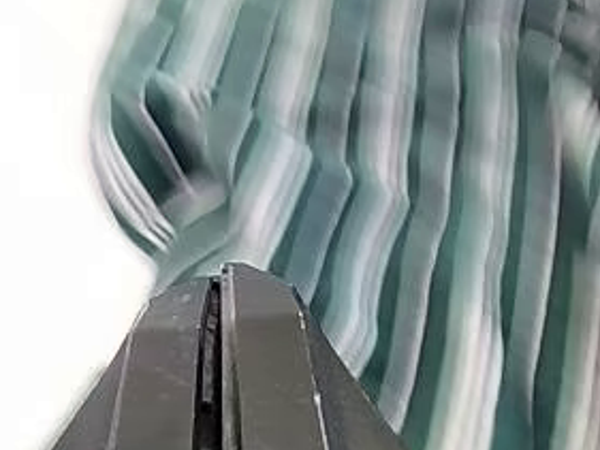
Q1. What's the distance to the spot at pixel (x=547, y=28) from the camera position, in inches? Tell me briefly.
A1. The spot at pixel (x=547, y=28) has a depth from the camera of 11.1 in.

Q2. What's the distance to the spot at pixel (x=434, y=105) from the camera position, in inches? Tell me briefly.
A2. The spot at pixel (x=434, y=105) has a depth from the camera of 10.3 in.

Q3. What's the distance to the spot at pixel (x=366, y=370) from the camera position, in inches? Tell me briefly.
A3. The spot at pixel (x=366, y=370) has a depth from the camera of 7.6 in.

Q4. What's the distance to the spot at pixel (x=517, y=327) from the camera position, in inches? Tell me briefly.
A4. The spot at pixel (x=517, y=327) has a depth from the camera of 8.3 in.

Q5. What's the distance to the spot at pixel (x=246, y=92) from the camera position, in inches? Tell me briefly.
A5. The spot at pixel (x=246, y=92) has a depth from the camera of 9.9 in.

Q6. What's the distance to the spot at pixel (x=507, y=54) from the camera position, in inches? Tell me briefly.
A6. The spot at pixel (x=507, y=54) has a depth from the camera of 10.9 in.

